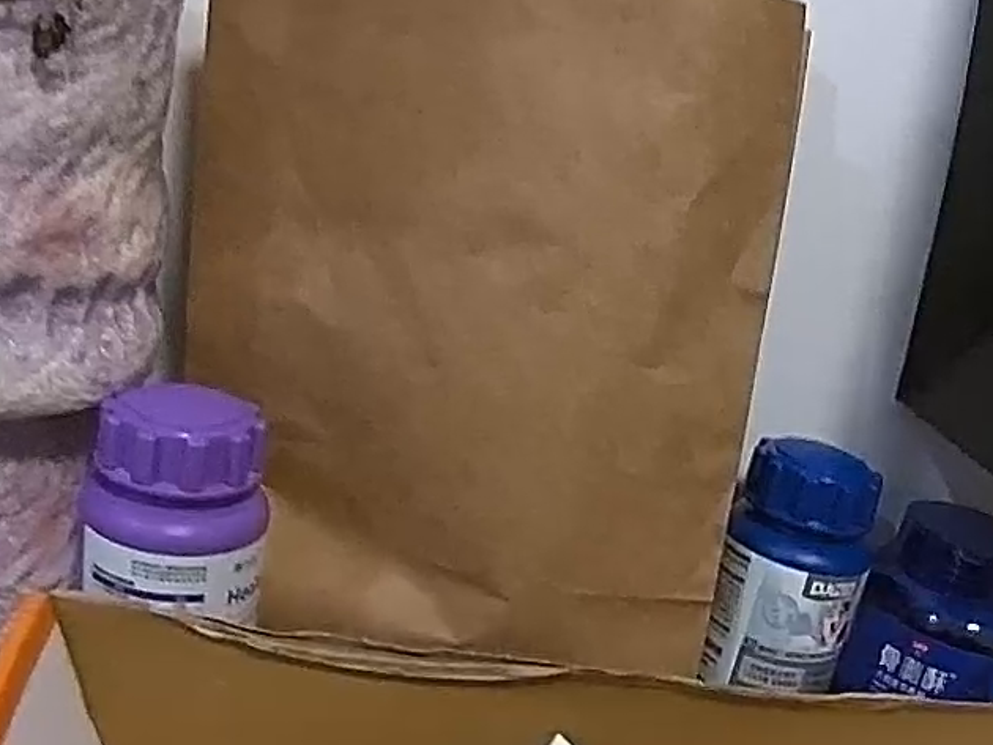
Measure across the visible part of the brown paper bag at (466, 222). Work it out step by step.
True span: about 20.6 cm
Edges: (193, 191), (772, 257)
Span in the image = sqrt((772 - 193)^2 + (257 - 191)^2) = 583 px
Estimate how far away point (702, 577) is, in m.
0.423
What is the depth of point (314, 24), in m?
0.370
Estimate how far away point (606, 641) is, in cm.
42.4
